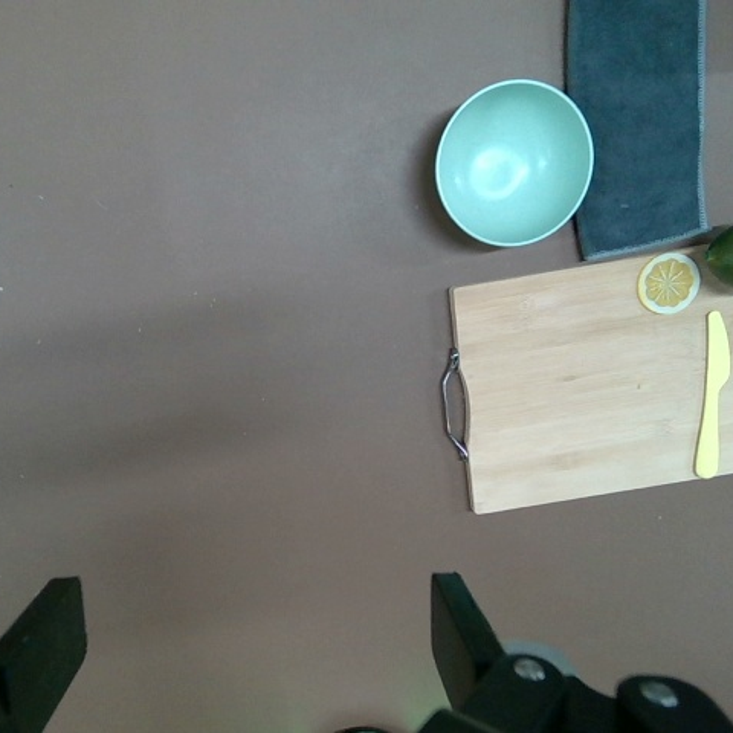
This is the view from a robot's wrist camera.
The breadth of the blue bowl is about 5 inches.
